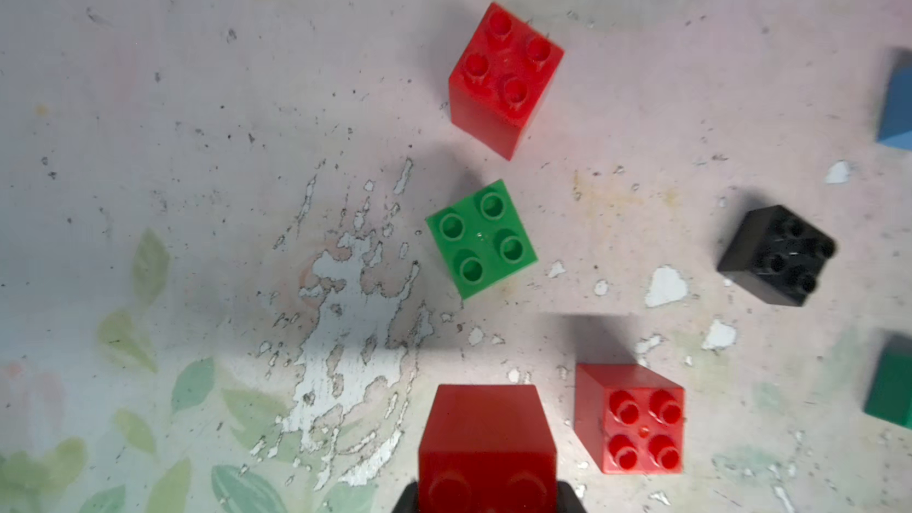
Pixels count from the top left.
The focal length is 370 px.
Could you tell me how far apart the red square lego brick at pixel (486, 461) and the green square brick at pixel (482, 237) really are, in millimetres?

Approximately 74 mm.

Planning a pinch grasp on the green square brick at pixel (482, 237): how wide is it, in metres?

0.031 m, roughly.

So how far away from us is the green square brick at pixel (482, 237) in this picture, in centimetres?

13.5 cm.

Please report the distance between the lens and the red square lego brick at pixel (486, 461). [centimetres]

Depth: 8.3 cm.

